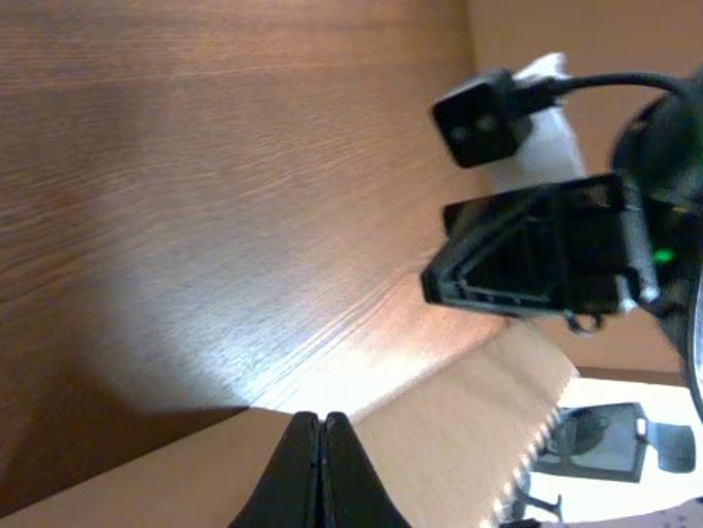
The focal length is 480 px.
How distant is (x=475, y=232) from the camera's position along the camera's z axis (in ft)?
0.74

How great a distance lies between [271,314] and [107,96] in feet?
0.67

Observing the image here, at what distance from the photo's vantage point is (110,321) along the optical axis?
0.910 feet

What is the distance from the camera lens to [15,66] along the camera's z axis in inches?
9.33

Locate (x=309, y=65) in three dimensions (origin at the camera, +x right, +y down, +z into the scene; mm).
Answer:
(-41, -193, 461)

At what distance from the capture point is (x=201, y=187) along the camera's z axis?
34.0 centimetres

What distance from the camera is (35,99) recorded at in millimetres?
245

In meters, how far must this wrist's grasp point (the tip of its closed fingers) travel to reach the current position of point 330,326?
0.38

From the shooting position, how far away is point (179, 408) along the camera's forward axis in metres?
0.32

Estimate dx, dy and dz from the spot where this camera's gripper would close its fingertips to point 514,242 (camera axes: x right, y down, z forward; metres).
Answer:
(0.085, -0.044, 0.141)

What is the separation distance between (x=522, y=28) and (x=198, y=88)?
751 millimetres

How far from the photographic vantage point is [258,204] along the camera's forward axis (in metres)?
0.39

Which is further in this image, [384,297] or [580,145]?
[580,145]

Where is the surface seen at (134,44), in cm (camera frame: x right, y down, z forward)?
(-14.0, -14.1, 29.7)

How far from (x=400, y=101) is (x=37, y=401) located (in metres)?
0.54

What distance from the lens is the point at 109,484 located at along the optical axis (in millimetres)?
254

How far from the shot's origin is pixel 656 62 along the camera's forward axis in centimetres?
80.5

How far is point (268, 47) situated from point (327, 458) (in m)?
0.41

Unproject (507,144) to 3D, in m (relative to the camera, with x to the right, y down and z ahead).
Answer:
(0.083, -0.064, 0.257)

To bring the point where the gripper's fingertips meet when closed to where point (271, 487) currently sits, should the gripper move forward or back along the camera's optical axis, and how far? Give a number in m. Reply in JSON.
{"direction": "back", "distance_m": 0.031}

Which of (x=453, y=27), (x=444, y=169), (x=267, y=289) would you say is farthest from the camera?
(x=453, y=27)

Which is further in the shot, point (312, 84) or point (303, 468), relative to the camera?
point (312, 84)

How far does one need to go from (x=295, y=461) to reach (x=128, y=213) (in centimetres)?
26.2

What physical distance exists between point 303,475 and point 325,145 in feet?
1.44

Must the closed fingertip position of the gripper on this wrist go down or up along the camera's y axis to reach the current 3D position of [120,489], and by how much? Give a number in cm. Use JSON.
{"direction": "down", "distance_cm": 8.8}

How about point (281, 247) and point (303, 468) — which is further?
point (281, 247)

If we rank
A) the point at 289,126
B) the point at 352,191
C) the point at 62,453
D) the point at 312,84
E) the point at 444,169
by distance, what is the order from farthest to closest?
the point at 444,169 → the point at 352,191 → the point at 312,84 → the point at 289,126 → the point at 62,453
